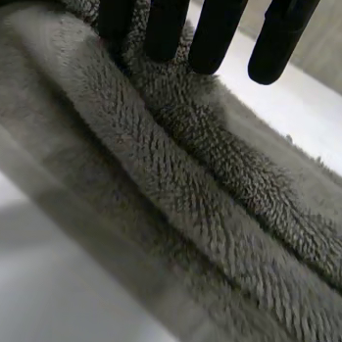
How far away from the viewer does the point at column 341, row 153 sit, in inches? About 15.7 in.
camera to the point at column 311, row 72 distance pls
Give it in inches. About 25.5 in.
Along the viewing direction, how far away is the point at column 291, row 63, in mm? About 660 mm.
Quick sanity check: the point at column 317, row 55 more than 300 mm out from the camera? Yes.
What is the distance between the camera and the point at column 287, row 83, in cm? About 53.3 cm.
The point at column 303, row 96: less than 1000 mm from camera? Yes.
